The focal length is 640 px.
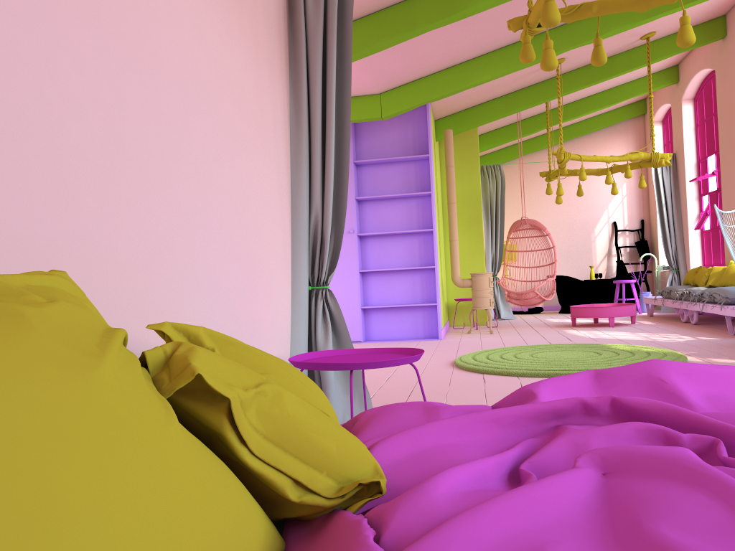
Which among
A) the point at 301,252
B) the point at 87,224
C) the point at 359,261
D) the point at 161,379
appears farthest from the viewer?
the point at 359,261

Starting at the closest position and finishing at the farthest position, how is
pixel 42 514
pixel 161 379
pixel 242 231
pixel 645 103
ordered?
pixel 42 514, pixel 161 379, pixel 242 231, pixel 645 103

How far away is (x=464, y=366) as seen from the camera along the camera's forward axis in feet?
17.4

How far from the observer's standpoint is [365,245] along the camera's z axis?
8.40 meters

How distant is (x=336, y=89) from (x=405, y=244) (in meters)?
4.73

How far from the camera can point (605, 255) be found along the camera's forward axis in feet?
42.2

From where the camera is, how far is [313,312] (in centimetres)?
355

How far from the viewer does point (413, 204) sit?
8291 millimetres

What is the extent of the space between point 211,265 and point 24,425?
5.81 ft

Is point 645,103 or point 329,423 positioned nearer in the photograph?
point 329,423

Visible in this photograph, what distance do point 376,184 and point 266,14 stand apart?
5.15 meters

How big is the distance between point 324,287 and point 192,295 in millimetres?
1376

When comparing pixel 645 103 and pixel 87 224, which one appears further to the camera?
pixel 645 103

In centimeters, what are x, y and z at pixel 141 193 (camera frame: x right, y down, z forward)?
(-68, -27, 193)

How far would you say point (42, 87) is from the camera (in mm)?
1503

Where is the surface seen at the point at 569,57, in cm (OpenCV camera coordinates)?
(261, -292, 823)

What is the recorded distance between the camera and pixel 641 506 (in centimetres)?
99

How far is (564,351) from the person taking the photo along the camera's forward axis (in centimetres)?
571

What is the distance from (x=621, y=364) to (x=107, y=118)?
13.7ft

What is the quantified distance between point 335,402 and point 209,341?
1.86 meters

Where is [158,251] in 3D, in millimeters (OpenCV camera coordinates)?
(-662, -99, 2013)

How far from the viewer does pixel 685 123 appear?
1051 cm

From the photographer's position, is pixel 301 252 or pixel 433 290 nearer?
pixel 301 252
